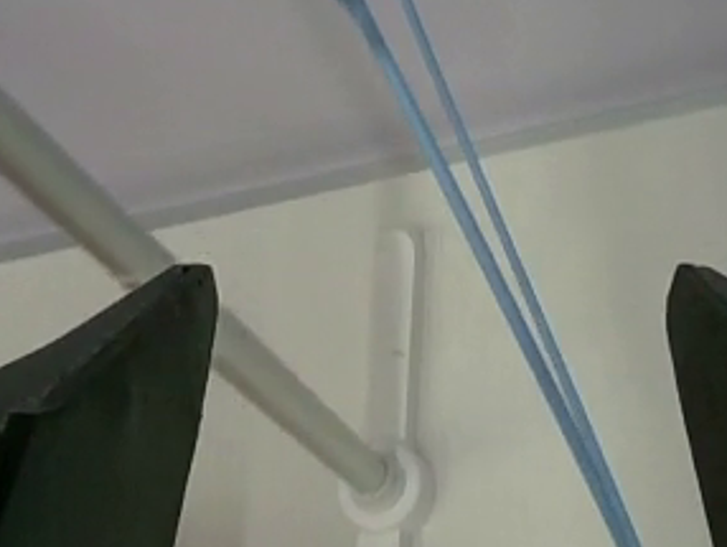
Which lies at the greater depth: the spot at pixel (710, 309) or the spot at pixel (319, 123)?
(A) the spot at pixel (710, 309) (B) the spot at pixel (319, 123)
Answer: B
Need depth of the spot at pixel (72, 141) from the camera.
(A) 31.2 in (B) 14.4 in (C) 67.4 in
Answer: A
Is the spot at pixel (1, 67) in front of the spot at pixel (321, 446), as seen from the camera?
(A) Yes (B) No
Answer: B
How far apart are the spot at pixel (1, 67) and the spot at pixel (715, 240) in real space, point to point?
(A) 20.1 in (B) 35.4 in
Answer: A
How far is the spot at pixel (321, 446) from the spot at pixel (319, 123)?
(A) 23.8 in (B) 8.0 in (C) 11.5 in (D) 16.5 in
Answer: C
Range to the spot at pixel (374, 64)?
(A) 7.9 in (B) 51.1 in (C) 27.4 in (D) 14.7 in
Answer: C
